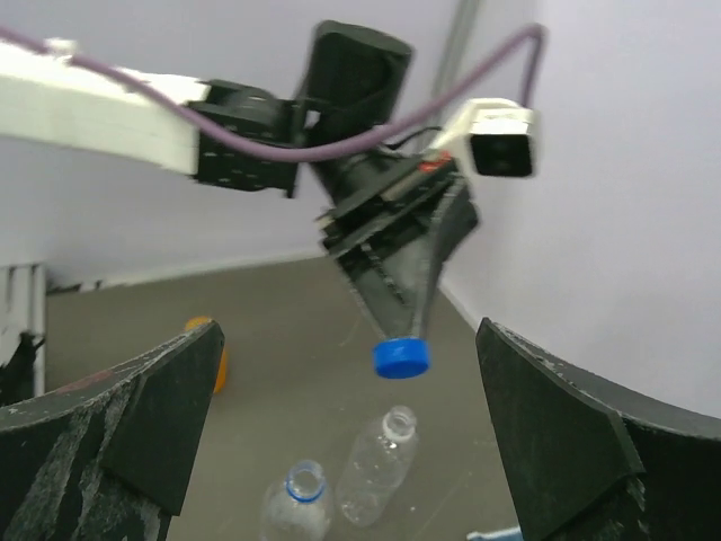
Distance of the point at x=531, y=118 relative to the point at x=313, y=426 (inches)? 20.2
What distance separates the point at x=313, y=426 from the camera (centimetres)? 63.9
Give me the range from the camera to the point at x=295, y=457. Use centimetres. 59.9
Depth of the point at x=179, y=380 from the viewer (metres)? 0.114
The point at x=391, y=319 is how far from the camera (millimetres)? 264
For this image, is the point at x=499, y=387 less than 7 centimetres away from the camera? no
